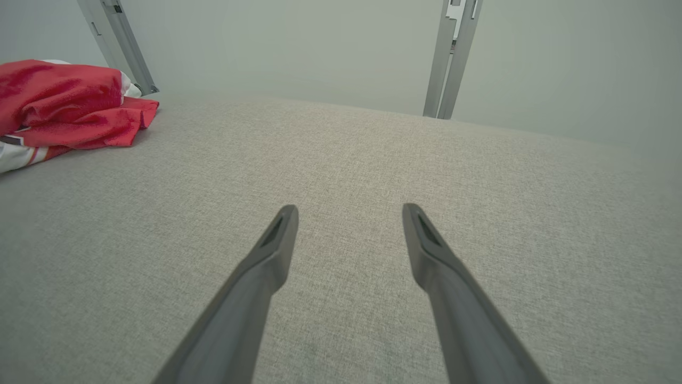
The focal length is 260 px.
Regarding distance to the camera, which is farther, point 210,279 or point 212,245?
point 212,245

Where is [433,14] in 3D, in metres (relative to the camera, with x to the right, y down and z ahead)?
(0.208, -0.392, 0.574)

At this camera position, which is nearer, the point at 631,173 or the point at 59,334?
the point at 59,334

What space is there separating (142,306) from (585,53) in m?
0.831

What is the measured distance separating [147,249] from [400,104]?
2.170 ft

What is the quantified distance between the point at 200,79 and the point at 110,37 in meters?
0.279

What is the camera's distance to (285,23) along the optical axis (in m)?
0.683

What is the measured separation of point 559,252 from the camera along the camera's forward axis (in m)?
0.209

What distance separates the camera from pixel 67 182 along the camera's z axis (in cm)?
29.6

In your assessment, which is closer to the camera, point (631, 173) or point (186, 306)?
point (186, 306)

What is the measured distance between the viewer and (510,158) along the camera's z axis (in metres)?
0.314

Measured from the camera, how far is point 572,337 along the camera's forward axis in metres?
0.164

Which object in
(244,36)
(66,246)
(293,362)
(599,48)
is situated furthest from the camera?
(244,36)

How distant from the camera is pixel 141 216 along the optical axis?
0.252 m

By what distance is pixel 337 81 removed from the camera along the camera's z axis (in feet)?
2.406

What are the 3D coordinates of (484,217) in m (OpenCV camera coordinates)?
(0.130, 0.024, 0.237)

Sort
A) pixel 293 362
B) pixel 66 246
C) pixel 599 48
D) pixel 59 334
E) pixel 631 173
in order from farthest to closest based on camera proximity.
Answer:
pixel 599 48 > pixel 631 173 > pixel 66 246 > pixel 59 334 > pixel 293 362

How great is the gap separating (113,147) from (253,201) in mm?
251

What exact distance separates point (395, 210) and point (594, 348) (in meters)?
0.162

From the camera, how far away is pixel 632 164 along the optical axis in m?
0.314

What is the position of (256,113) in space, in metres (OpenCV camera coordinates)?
(-0.135, -0.124, 0.420)

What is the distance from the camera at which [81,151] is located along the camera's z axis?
0.346 meters

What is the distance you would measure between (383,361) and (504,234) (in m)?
0.147
